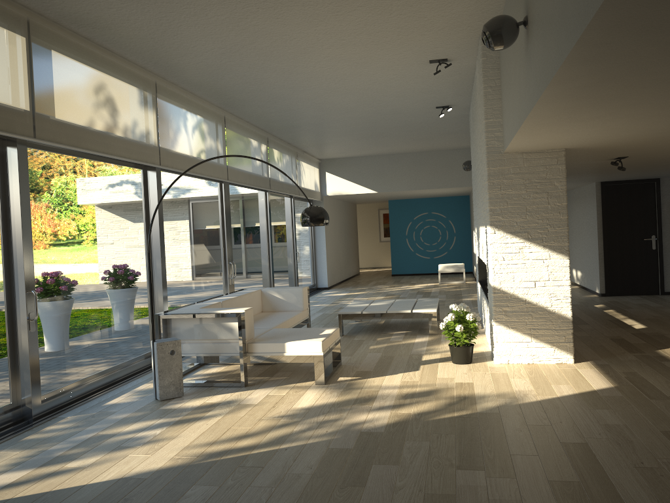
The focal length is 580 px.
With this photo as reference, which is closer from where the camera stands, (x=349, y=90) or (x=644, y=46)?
(x=644, y=46)

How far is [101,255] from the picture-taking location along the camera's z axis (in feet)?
17.4

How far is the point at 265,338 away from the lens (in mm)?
5226

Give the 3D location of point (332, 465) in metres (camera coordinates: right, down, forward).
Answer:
(-0.01, 1.23, 3.21)

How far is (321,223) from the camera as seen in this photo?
216 inches

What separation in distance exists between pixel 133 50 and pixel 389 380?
375cm

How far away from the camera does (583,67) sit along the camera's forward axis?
254cm

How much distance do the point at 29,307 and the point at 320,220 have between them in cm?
253

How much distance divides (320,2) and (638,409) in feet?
12.1

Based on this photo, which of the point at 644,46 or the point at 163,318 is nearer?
the point at 644,46

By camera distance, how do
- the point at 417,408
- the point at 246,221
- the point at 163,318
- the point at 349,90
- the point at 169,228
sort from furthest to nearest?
the point at 246,221 → the point at 349,90 → the point at 169,228 → the point at 163,318 → the point at 417,408

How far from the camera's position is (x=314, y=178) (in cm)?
1302

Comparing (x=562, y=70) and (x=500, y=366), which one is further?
(x=500, y=366)

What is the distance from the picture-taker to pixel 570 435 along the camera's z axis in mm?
3497

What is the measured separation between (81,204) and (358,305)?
13.0ft

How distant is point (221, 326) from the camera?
5.12 m

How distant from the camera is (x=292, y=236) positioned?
38.0 feet

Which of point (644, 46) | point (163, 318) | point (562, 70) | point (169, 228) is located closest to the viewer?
point (644, 46)

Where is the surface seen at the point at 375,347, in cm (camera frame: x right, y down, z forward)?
(45, 115, 647)

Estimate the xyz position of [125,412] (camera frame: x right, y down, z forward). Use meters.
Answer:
(-1.60, 1.29, 4.42)

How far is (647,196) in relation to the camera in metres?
9.73

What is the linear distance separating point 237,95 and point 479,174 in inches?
122

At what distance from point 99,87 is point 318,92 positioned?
2.83m
